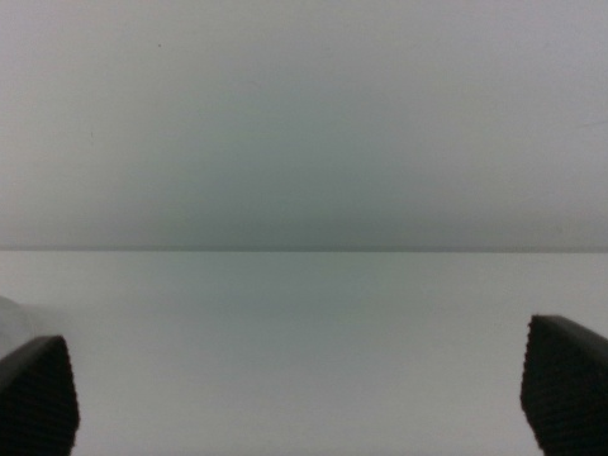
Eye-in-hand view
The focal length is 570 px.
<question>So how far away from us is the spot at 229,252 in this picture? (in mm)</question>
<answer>613 millimeters.</answer>
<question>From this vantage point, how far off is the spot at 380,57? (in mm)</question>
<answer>578 millimeters.</answer>
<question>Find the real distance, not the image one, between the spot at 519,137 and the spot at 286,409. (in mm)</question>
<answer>390 millimeters.</answer>
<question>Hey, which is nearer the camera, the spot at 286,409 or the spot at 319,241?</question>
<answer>The spot at 286,409.</answer>
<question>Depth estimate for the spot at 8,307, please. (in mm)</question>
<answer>463 millimeters.</answer>
